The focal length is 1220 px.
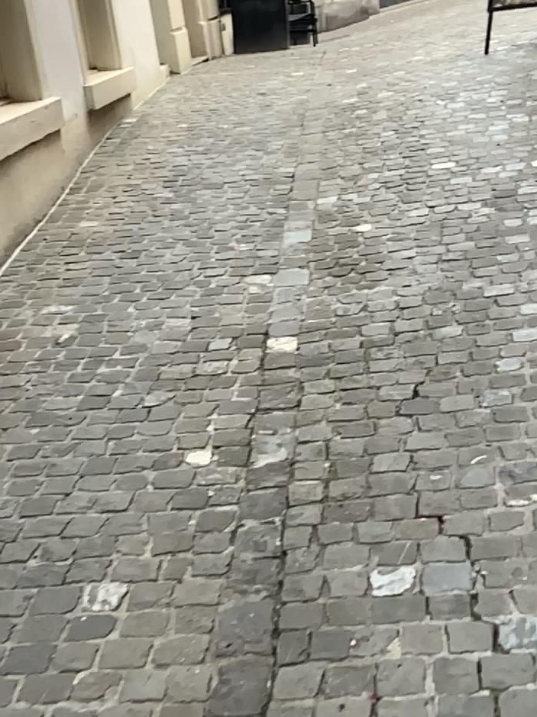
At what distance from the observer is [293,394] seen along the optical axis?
3.57 metres

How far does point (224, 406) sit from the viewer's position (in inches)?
140

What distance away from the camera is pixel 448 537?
2720 mm

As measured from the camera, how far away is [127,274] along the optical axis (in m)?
4.82

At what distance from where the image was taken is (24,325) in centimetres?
438

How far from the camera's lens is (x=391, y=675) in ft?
7.59

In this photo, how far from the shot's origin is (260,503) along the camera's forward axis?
3.01 meters

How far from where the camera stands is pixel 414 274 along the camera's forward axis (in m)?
4.36

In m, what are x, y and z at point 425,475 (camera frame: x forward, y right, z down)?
(3.00, 0.39, 0.29)

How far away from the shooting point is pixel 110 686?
7.90 ft
